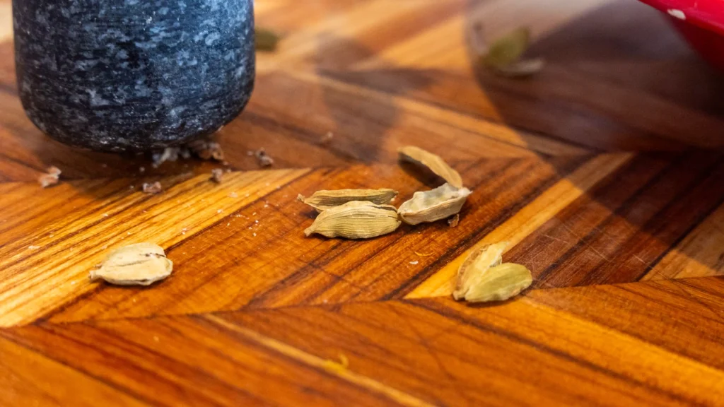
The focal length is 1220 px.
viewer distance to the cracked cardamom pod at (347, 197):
19.8cm
